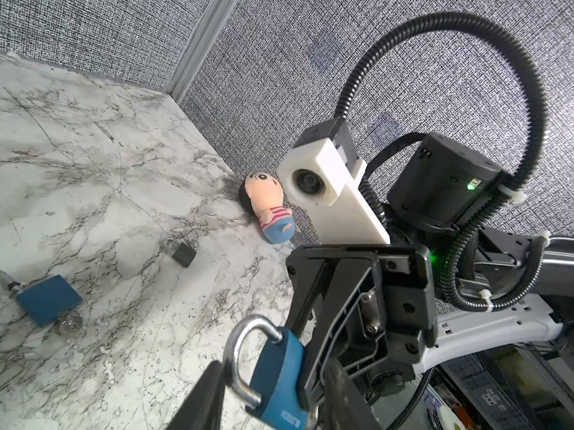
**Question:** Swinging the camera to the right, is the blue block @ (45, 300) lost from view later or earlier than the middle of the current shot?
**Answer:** Earlier

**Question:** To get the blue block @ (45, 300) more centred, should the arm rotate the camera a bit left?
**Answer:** Yes

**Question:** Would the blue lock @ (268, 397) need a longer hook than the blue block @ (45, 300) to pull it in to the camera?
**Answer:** No

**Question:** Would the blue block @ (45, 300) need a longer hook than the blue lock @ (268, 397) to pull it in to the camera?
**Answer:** Yes

